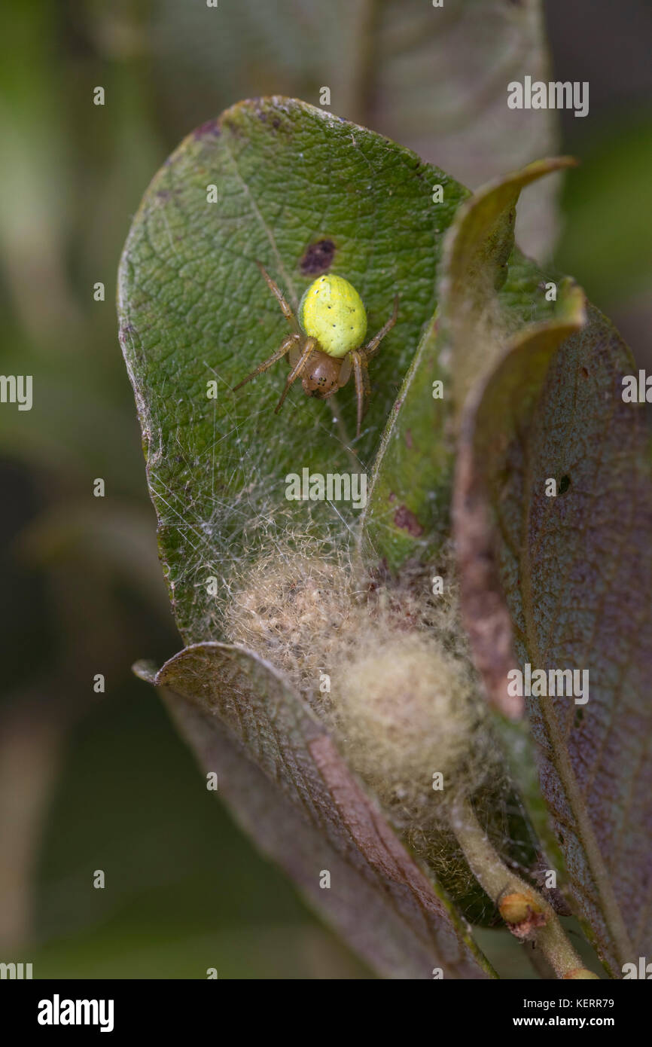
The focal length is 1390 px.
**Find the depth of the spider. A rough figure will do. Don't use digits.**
eighty-three millimetres

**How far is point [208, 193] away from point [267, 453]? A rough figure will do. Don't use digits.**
sixteen millimetres

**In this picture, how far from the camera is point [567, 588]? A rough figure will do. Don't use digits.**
seventy-nine millimetres

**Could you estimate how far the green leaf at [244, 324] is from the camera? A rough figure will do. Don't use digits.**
eighty-five millimetres

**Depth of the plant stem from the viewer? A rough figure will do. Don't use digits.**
seventy-four millimetres

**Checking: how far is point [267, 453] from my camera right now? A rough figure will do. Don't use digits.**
eighty-five millimetres

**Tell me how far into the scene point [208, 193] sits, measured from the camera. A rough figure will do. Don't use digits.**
eighty-four millimetres

